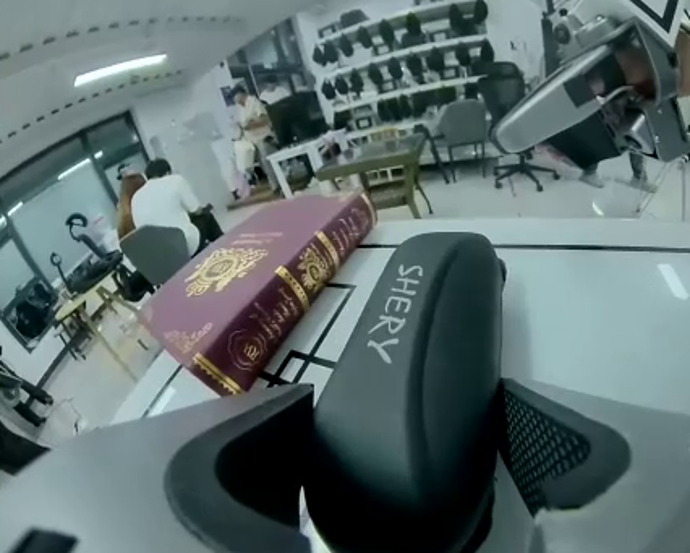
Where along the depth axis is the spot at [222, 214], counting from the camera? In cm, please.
Roughly 379.9 cm.
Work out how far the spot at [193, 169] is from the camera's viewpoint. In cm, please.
Around 335.7 cm.
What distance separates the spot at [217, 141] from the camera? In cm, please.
The depth is 364.0 cm.
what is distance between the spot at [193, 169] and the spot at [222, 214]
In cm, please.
Somewhere around 82.5 cm.
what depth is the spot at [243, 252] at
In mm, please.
Around 224 mm.
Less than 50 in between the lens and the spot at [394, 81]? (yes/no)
No.
